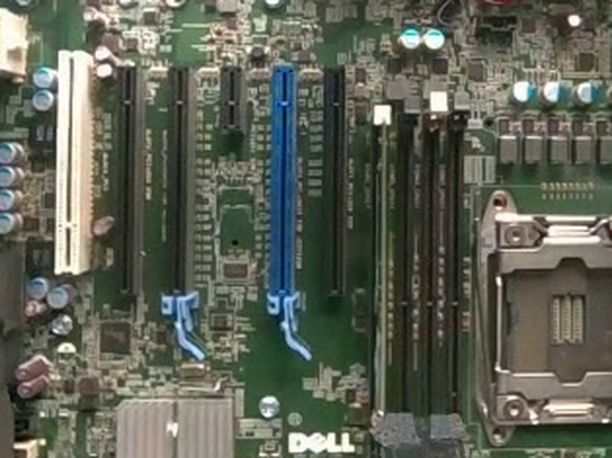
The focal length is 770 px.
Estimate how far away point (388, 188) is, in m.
0.31
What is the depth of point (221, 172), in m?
0.31
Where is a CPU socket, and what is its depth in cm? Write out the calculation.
Location: (568, 320)
Edges: (568, 216), (571, 424)
Size in the image = √((571 - 568)² + (424 - 216)²) = 208 px
Physical size ≈ 8.5 cm
Depth = focal length · physical size / size in the image = 770 · 8.5 / 208 = 31.5 cm
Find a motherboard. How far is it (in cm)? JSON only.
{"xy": [330, 207], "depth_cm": 30.6}
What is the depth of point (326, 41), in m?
0.32
